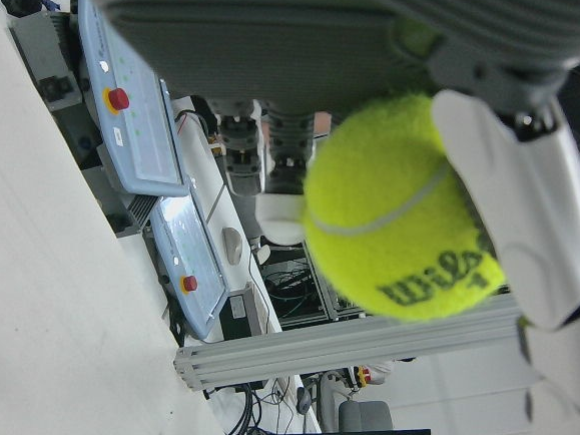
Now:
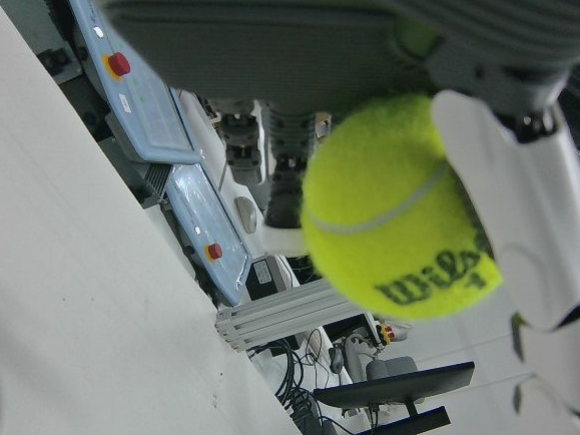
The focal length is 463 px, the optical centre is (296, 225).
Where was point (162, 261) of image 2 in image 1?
[128, 295]
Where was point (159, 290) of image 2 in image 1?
[120, 324]
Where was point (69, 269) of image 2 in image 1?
[28, 300]
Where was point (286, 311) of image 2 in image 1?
[246, 356]
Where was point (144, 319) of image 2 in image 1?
[98, 353]
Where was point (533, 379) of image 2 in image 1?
on the gripper
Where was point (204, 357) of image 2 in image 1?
[156, 394]
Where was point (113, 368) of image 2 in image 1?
[56, 402]
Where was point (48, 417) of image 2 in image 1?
out of view
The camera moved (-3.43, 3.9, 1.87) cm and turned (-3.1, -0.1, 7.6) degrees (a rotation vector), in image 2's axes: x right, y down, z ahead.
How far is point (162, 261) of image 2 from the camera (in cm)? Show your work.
Match in image 1: (128, 295)
Lens distortion: small
Corrected for the turn = (128, 295) rotated by (3.1, 0.1, -7.6) degrees = (139, 291)
Shift in y = 291 − 261 = 30 px
Pixels from centre = 291 − 225 = 66 px
Depth = (focal length × move down − pixels from centre × move ahead) ÷ shift = (463 × 3.9 − 66 × 1.87) ÷ 30 = (1805.7 − 123.42) ÷ 30 = 1682.28 ÷ 30 = 56.1 cm
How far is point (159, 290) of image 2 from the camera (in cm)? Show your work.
Match in image 1: (120, 324)
Lens distortion: small
Corrected for the turn = (120, 324) rotated by (3.1, 0.1, -7.6) degrees = (136, 320)
Shift in y = 320 − 290 = 30 px
Pixels from centre = 320 − 225 = 95 px
Depth = (focal length × move down − pixels from centre × move ahead) ÷ shift = (463 × 3.9 − 95 × 1.87) ÷ 30 = (1805.7 − 177.65) ÷ 30 = 1628.05 ÷ 30 = 54.3 cm
